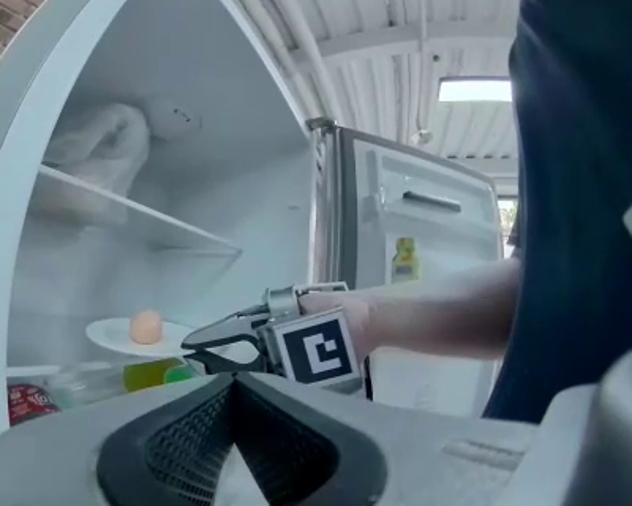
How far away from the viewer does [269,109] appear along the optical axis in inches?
14.80

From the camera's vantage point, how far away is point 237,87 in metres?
0.32

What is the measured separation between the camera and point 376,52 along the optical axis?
4.719 feet

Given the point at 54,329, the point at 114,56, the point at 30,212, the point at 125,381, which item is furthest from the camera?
the point at 125,381

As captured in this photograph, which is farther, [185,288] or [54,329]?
[185,288]

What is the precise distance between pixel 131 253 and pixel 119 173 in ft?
0.88

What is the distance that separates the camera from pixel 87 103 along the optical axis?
0.23 metres

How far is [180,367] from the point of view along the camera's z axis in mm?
390

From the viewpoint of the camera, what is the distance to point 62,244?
0.981 ft

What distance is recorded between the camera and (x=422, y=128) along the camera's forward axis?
248.3 centimetres

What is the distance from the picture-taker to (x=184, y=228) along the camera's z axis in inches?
12.67

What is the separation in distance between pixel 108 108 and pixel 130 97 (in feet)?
0.16

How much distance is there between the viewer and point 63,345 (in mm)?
281

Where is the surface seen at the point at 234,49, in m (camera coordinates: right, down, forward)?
(-0.089, -0.275, 0.251)

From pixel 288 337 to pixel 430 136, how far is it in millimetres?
3118

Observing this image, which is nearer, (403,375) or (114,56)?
(114,56)

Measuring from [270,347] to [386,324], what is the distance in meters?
0.10

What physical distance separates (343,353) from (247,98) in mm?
388

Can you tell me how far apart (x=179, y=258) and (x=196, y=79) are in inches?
16.05

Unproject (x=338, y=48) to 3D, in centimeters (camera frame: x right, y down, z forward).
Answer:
(25.3, -143.2, 144.7)

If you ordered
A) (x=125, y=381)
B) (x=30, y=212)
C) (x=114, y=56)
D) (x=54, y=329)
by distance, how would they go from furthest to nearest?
1. (x=125, y=381)
2. (x=54, y=329)
3. (x=30, y=212)
4. (x=114, y=56)

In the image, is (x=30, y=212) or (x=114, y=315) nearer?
(x=30, y=212)

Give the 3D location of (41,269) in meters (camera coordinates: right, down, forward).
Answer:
(-0.500, 0.030, 0.255)
